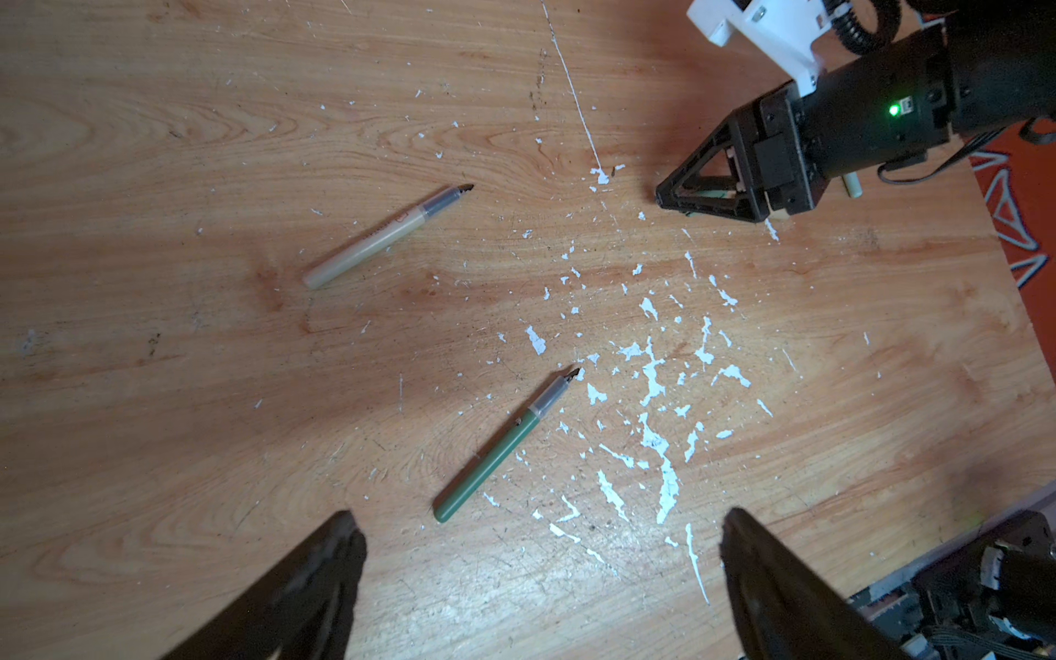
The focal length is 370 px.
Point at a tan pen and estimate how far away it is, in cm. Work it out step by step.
Location: (394, 230)
Edge pixels: (305, 284), (472, 184)
Size in pixels = √((472 - 305)² + (284 - 184)²) = 195 px
Actual size ≈ 12.3 cm
Depth = focal length × actual size / size in pixels = 370 × 12.3 / 195 = 23.3 cm
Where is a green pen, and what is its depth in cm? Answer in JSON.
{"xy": [540, 406], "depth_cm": 24.2}
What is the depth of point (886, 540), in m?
0.32
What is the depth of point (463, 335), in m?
0.24
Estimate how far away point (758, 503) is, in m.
0.29
